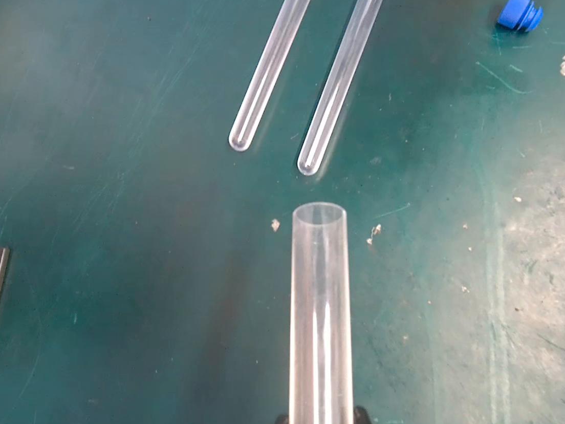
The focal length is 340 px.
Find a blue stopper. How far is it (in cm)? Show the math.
Location: (519, 16)
Edges: (505, 5), (538, 24)
Span in pixels = √((538 - 505)² + (24 - 5)²) = 38 px
Actual span ≈ 2.1 cm
Distance from the camera = focal length × actual span / span in pixels = 340 × 2.1 / 38 = 18.8 cm
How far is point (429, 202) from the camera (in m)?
0.196
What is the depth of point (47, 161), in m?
0.246
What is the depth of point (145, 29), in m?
0.249
